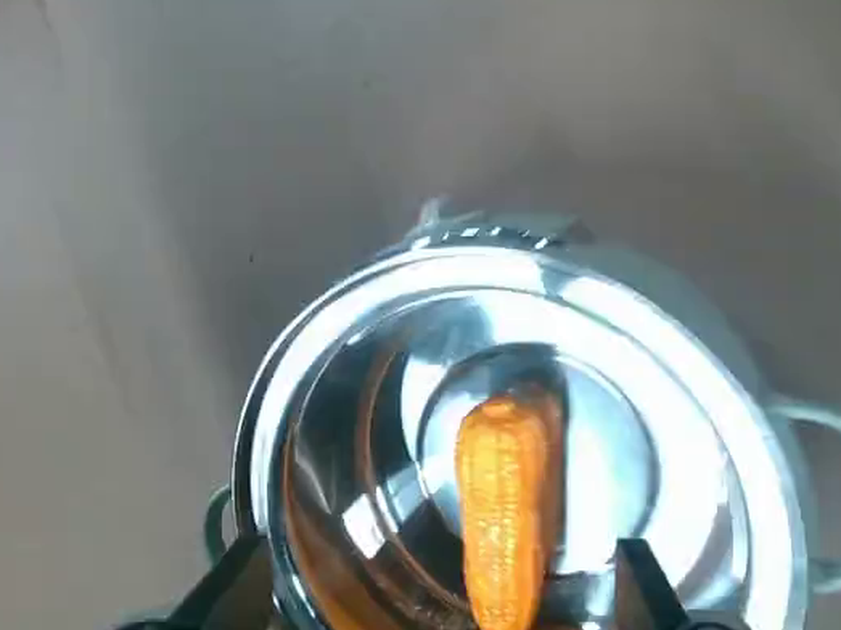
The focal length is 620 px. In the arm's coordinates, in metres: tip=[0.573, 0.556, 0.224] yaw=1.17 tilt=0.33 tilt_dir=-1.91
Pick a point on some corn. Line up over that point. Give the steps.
Corn: pixel (502, 513)
Where the gripper would land: (575, 392)
Error right in the picture ≈ -0.027 m
Error up in the picture ≈ -0.052 m
Picture right, in the arm's axes = (cos(yaw), sin(yaw)) = (cos(1.17), sin(1.17)) = (0.390, 0.921)
Picture up, in the arm's axes = (-sin(yaw), cos(yaw)) = (-0.921, 0.390)
Move = error right × picture right + error up × picture up = -0.027 × (0.390, 0.921) + (-0.052) × (-0.921, 0.390) = (0.037, -0.045) m
Target = tip + move = (0.573, 0.556) + (0.037, -0.045) = (0.610, 0.511) m
Distance to move = √(0.037² + (-0.045)²) = 0.058 m
Lined up before the move (within 0.02 m)? 0.058 ≥ 0.02, so no
